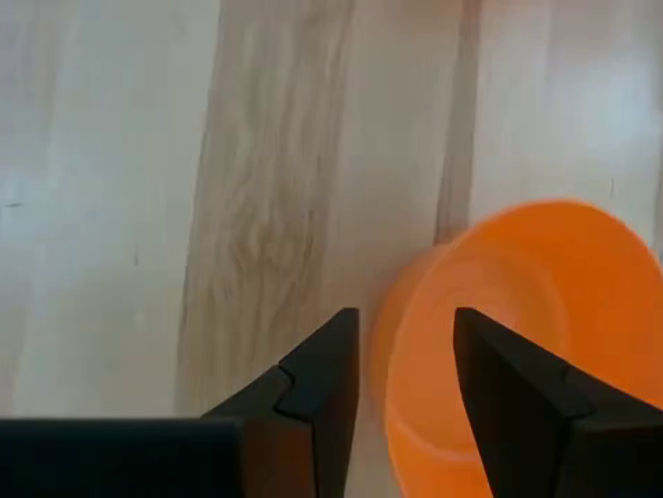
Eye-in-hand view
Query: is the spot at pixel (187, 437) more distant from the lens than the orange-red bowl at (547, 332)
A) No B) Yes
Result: A
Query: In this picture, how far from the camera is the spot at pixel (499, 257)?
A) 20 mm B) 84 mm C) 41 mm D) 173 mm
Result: D
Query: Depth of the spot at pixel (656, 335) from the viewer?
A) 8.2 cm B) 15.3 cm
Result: B
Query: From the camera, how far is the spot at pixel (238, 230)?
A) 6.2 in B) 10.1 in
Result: A
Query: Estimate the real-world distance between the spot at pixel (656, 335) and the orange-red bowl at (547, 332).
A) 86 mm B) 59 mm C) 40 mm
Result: C
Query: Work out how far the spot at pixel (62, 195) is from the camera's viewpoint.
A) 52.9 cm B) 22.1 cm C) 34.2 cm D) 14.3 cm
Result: D
